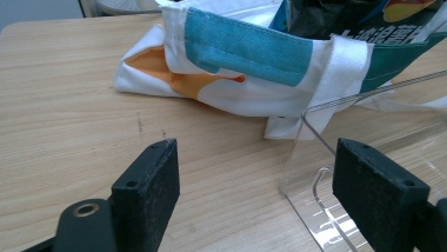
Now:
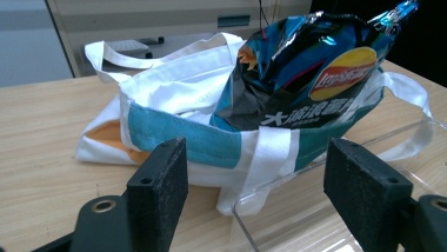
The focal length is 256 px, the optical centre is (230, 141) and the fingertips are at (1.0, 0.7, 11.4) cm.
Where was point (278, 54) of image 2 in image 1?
out of view
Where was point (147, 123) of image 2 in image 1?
[207, 29]
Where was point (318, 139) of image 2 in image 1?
[389, 59]
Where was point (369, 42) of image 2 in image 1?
out of view
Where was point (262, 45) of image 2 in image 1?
out of view
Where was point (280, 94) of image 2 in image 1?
[354, 4]
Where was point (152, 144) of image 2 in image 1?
[210, 53]
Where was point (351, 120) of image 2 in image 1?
[426, 42]
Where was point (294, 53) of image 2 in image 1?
out of view
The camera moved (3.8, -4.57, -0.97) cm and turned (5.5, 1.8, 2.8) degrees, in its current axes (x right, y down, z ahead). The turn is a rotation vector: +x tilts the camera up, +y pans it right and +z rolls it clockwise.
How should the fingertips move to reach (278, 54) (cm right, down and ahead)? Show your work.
Match in image 1: out of view, so can't triangulate
Estimated depth ≈ 17.9 cm
Right of the camera = (x - centre x) · depth / focal length = (278 - 230) · 17.9 / 256 = 3.4 cm
Down from the camera = (y - centre y) · depth / focal length = (54 - 141) · 17.9 / 256 = -6.1 cm
From the fingertips = (right, down, depth) - fingertips = (3.4, -6.1, 17.9) - (1.0, 0.7, 11.4) = (2.4, -6.8, 6.5) cm
Between the fingers? no
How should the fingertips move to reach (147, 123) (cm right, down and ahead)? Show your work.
Match in image 1: (207, 29)
Lens distortion: small
Corrected for the turn = (207, 29) rotated by (-5.5, -1.8, -2.8) degrees = (195, 58)
Disparity in y = 58 - 123 = -65 px
Pixels from centre = 58 - 141 = -83 px
Depth = (focal length · move down - pixels from centre · move ahead) / disparity = (256 · (-4.57) - (-83) · (-0.97)) / (-65) = (-1169.92 - 80.51) / (-65) = -1250.43 / (-65) = 19.2 cm
Right of the camera = (x - centre x) · depth / focal length = (147 - 230) · 19.2 / 256 = -6.2 cm
Down from the camera = (y - centre y) · depth / focal length = (123 - 141) · 19.2 / 256 = -1.3 cm
From the fingertips = (right, down, depth) - fingertips = (-6.2, -1.3, 19.2) - (1.0, 0.7, 11.4) = (-7.2, -2.0, 7.8) cm
Between the fingers? no
